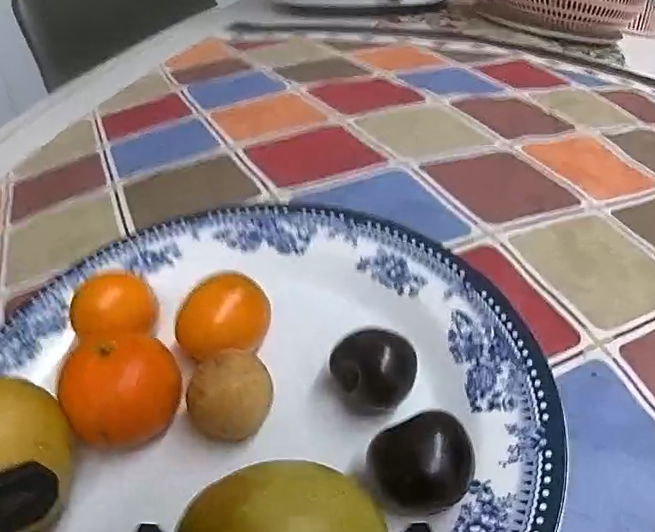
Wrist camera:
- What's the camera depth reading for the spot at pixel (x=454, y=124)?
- about 34.0 cm
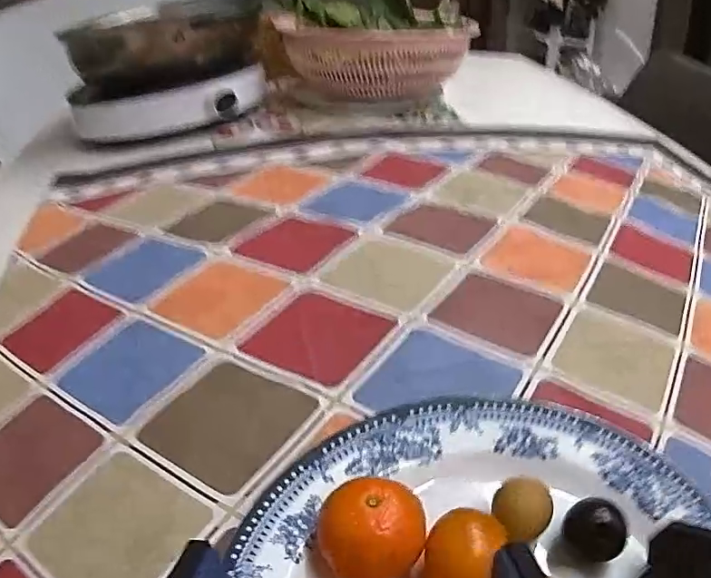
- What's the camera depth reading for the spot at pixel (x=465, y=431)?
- about 23.7 cm
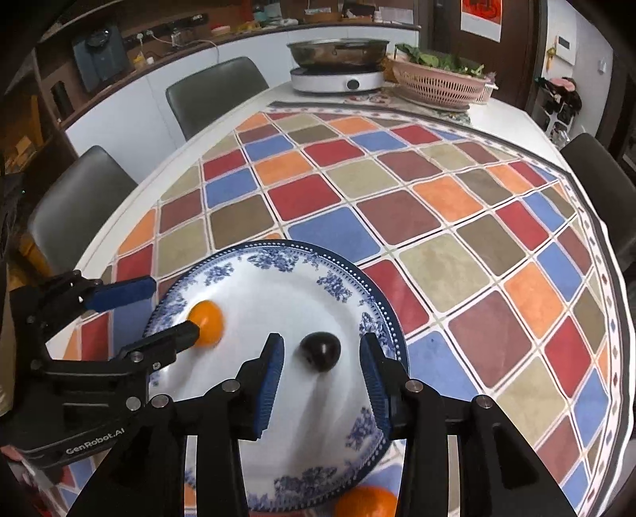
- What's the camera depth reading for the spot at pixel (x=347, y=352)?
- about 16.5 cm
